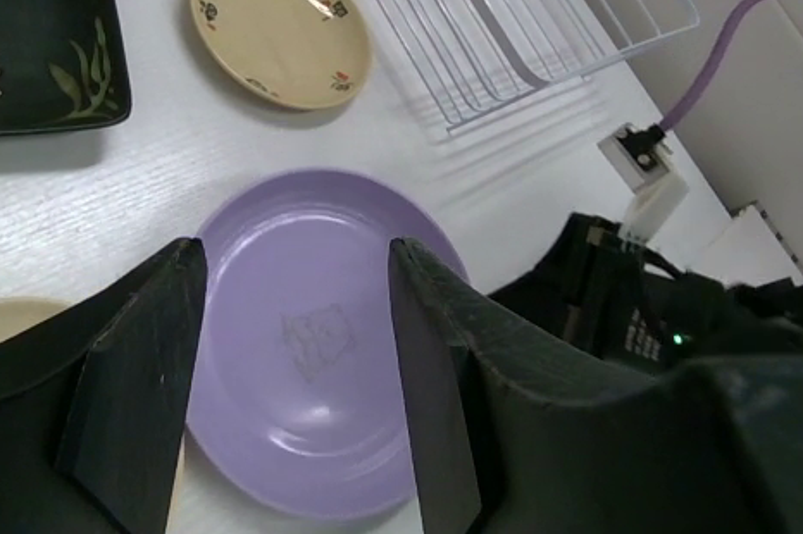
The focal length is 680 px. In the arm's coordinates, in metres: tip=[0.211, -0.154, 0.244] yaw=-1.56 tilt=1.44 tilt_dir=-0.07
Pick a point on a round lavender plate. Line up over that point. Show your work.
Round lavender plate: at (298, 416)
Going straight down, the gripper lands at: (77, 423)
Offset right in the image: about 0.124 m
Offset up in the image: about 0.015 m
Image right, in the arm's axes = (cos(yaw), sin(yaw)) = (cos(-1.56), sin(-1.56)) = (0.011, -1.000)
Image up, in the arm's axes = (-sin(yaw), cos(yaw)) = (1.000, 0.011)
Move = offset right * image right + offset up * image up = 0.124 * (0.011, -1.000) + 0.015 * (1.000, 0.011) = (0.016, -0.124) m
New position = tip + move = (0.211, -0.154) + (0.016, -0.124) = (0.227, -0.278) m
Length of the move = sqrt(0.016^2 + (-0.124)^2) = 0.125 m
Lined up before the move (within 0.02 m)? 0.125 >= 0.02, so no
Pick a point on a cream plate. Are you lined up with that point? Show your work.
Cream plate: at (278, 23)
Going straight down, the gripper lands at: (77, 423)
Offset right in the image: about 0.098 m
Offset up in the image: about 0.300 m
Image right, in the arm's axes = (cos(yaw), sin(yaw)) = (cos(-1.56), sin(-1.56)) = (0.011, -1.000)
Image up, in the arm's axes = (-sin(yaw), cos(yaw)) = (1.000, 0.011)
Move = offset right * image right + offset up * image up = 0.098 * (0.011, -1.000) + 0.300 * (1.000, 0.011) = (0.301, -0.095) m
New position = tip + move = (0.211, -0.154) + (0.301, -0.095) = (0.512, -0.249) m
Length of the move = sqrt(0.301^2 + (-0.095)^2) = 0.316 m
Lined up (within 0.02 m)? 0.316 >= 0.02, so no
